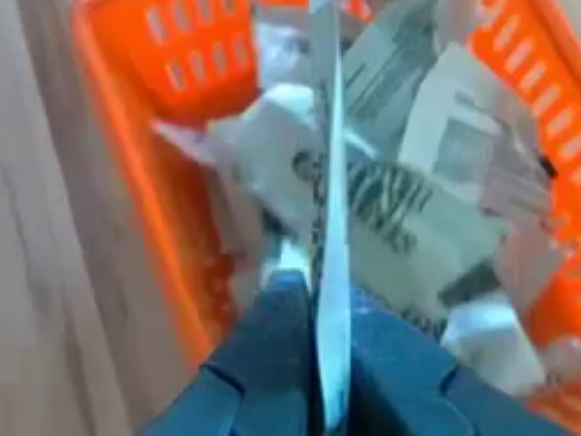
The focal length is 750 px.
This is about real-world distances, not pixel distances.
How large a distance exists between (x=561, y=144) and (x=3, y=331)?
16.7cm

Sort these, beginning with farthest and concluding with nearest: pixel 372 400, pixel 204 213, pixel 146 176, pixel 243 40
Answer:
1. pixel 243 40
2. pixel 204 213
3. pixel 146 176
4. pixel 372 400

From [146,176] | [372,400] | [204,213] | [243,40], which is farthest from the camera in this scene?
[243,40]

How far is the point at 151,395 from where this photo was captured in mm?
219

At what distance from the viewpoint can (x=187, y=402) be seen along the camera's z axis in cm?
6.9

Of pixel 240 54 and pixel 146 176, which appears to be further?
pixel 240 54

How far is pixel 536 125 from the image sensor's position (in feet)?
0.655

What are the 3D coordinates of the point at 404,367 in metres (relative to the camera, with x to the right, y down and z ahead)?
(0.011, 0.015, 0.077)

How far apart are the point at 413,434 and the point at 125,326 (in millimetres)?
171

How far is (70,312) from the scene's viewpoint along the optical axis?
226 mm

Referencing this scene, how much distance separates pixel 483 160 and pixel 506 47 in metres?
0.032

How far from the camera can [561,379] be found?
8.17 inches

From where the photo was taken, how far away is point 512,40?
7.77 inches

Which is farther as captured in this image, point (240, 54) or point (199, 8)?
point (240, 54)

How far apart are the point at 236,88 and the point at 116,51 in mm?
50

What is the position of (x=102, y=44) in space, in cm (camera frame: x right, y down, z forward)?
(-4.9, -4.5, 19.0)

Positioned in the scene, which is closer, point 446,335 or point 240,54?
point 446,335

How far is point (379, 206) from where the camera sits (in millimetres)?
181

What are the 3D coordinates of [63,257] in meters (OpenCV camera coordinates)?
(-0.071, 0.012, 0.230)

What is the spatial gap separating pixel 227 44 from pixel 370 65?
0.161ft

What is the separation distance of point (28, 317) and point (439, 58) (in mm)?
141

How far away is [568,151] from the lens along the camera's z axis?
192 millimetres

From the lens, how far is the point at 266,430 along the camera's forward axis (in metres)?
0.064
